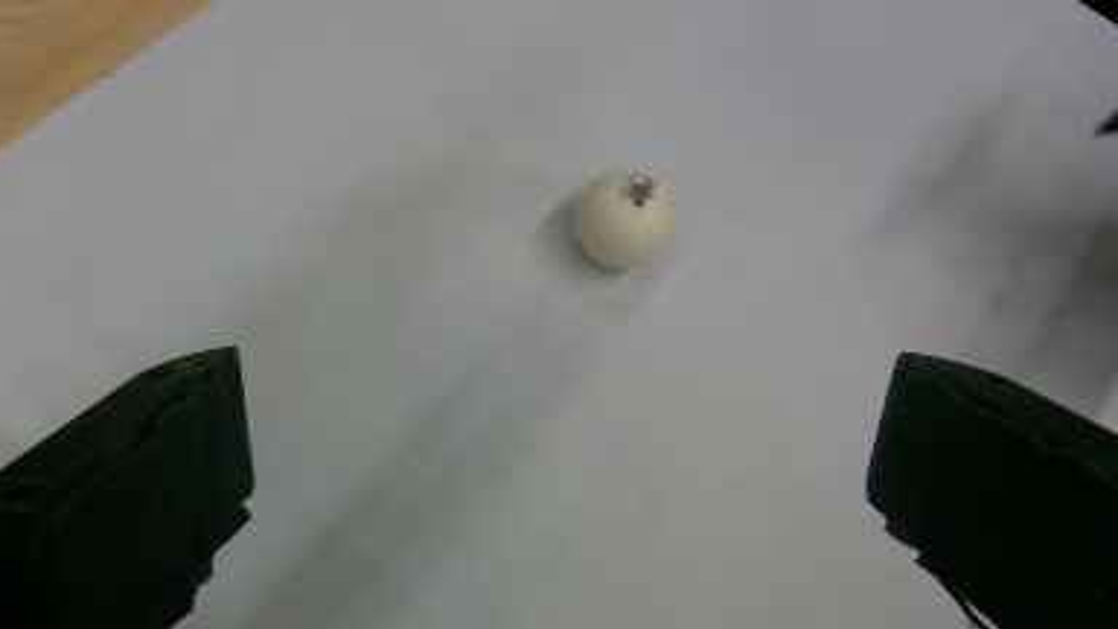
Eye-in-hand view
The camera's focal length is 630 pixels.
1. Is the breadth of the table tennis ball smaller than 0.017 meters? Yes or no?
No
